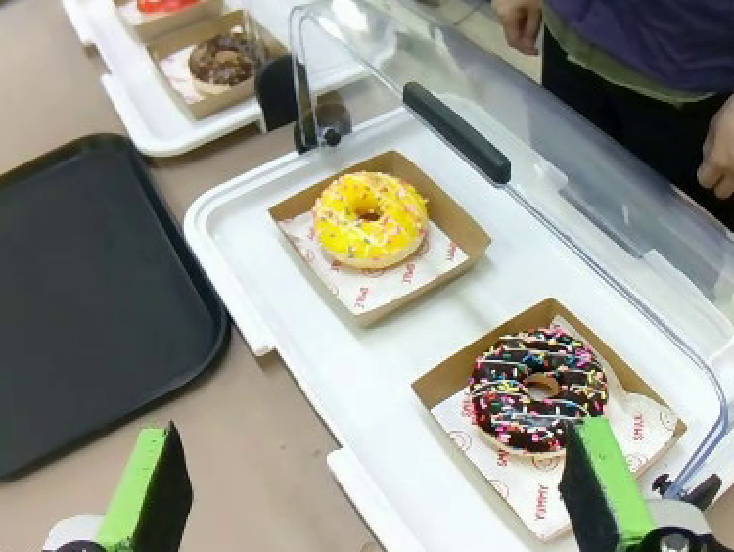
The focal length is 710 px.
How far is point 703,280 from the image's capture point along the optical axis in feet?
1.279

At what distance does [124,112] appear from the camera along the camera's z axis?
0.741 m

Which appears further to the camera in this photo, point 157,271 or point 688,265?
point 157,271

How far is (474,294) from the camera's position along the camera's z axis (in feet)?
1.790

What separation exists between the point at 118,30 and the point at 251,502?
66.1 centimetres

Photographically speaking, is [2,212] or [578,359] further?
[2,212]

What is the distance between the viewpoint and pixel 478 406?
18.68 inches

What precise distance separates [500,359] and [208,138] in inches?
15.36

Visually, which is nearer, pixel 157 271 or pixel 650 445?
pixel 650 445

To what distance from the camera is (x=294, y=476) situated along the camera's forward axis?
493 millimetres

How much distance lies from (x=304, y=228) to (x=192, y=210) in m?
0.102

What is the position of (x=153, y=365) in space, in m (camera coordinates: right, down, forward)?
(-0.174, 0.074, 0.562)

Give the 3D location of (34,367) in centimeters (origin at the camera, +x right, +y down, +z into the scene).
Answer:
(-28.6, 8.1, 56.7)

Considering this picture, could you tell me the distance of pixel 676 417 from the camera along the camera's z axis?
0.453 metres

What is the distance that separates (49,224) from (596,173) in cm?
51.9

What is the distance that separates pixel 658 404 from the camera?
1.522 feet

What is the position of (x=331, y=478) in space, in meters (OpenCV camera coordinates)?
(-0.026, 0.142, 0.488)

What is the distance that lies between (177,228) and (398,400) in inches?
10.67

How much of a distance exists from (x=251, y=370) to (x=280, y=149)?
25.7 centimetres

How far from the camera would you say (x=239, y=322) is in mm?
557

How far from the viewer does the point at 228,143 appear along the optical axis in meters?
0.733
